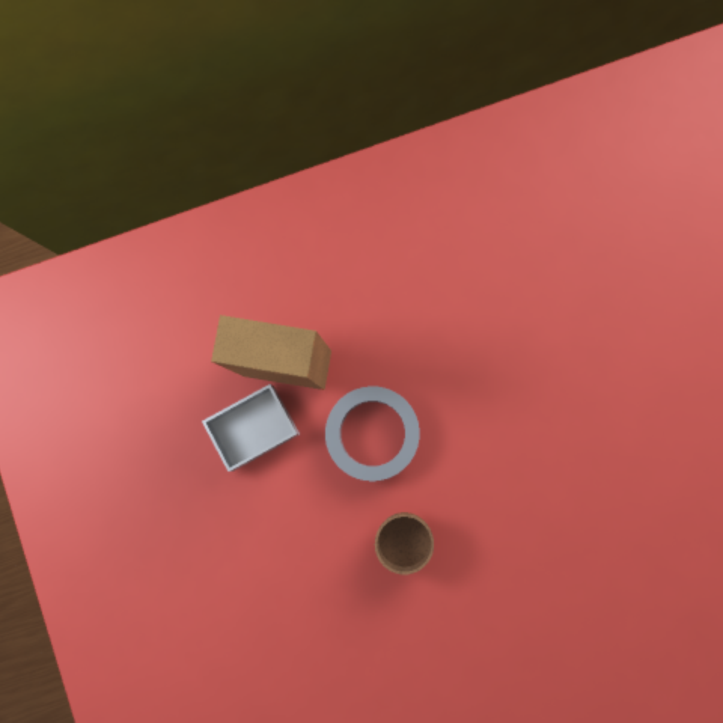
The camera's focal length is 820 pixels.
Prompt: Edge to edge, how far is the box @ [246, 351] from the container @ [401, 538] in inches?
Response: Roughly 7in.

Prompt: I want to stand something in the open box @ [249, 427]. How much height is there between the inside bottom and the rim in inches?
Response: Roughly 1in.

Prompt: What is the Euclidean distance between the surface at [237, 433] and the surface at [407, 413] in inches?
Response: Roughly 8in.

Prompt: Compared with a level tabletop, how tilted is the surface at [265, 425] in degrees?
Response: Roughly 0 degrees.

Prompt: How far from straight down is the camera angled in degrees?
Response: Roughly 7 degrees.

